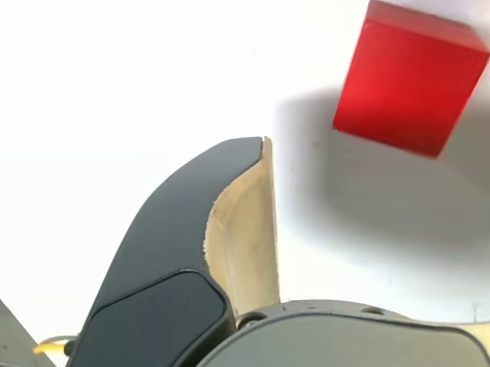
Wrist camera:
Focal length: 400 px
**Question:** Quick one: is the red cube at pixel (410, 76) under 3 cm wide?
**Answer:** Nope

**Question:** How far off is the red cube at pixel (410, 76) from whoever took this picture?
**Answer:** It's roughly 13.1 cm from the lens.

